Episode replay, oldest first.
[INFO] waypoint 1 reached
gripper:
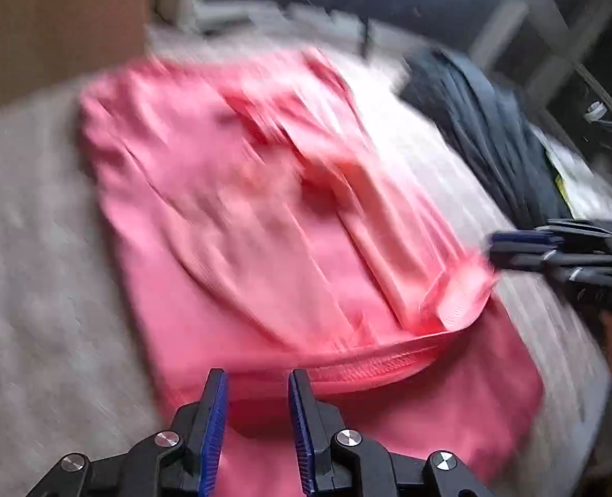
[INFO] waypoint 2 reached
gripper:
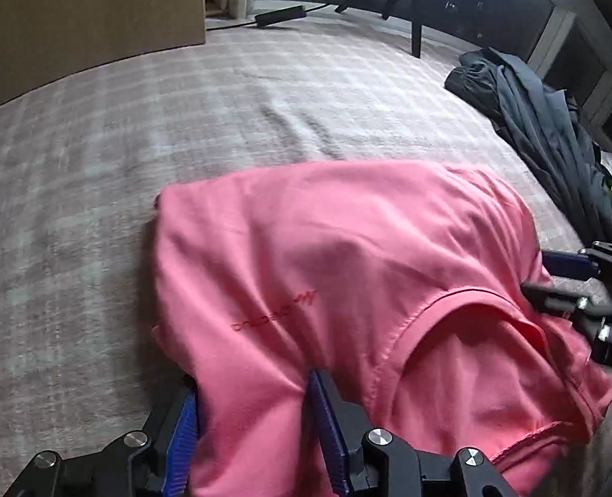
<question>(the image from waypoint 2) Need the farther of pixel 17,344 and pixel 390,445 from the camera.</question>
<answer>Pixel 17,344</answer>
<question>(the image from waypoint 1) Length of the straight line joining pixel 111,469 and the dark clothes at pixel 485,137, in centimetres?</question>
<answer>44.3cm</answer>
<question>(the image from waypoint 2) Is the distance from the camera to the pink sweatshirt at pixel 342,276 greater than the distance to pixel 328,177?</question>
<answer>No</answer>
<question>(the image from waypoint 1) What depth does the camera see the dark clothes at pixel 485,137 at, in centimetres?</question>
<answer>33.5cm</answer>
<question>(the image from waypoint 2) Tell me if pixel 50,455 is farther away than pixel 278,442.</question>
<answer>No</answer>
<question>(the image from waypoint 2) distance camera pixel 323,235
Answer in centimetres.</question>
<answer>13.2cm</answer>
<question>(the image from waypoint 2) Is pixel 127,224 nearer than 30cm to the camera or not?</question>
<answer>Yes</answer>
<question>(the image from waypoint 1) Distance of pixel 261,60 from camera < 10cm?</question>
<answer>No</answer>
